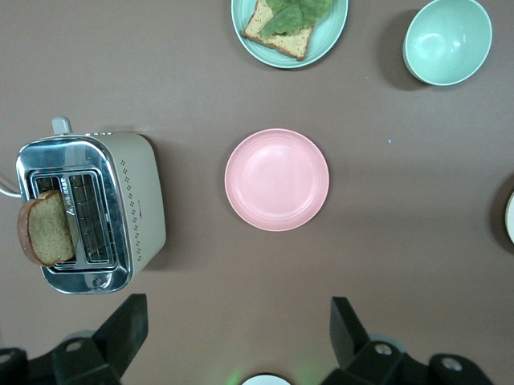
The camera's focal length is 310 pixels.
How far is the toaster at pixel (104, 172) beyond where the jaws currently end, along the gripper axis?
The forward distance from the fingertips along the gripper's axis to the toaster at pixel (104, 172) is 0.291 meters.
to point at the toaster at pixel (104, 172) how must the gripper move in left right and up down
To face the toaster at pixel (104, 172) head-on, the hand should translate 0.214 meters left and 0.070 meters up.
